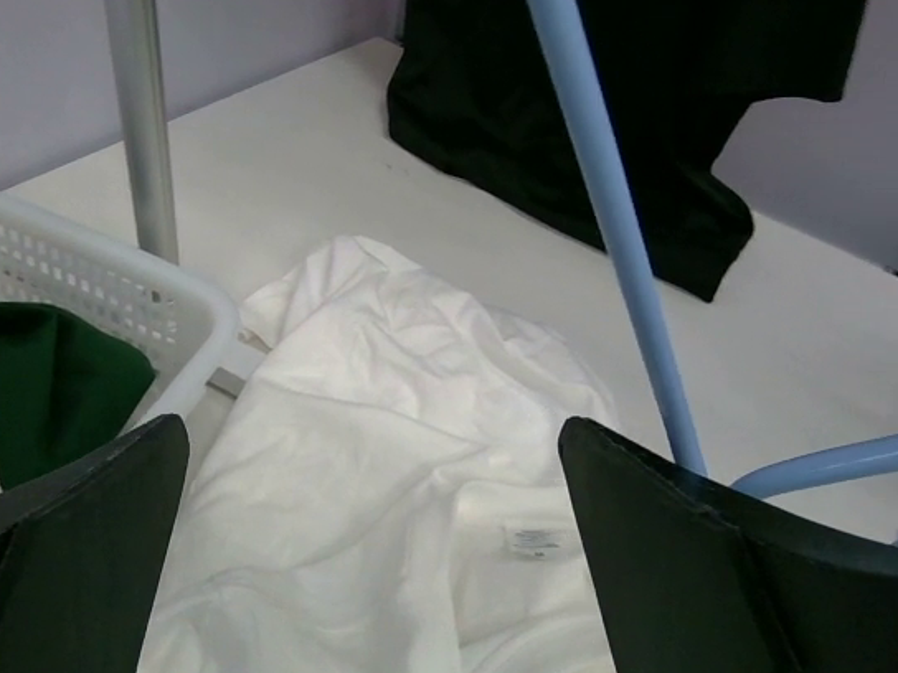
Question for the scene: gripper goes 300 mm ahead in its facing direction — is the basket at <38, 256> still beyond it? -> nope
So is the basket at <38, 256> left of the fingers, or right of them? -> Left.
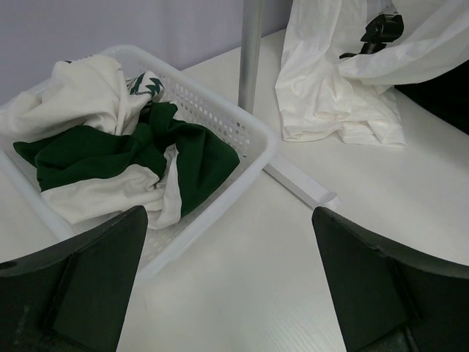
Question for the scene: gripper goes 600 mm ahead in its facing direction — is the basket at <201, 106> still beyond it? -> nope
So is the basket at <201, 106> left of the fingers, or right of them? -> Left.
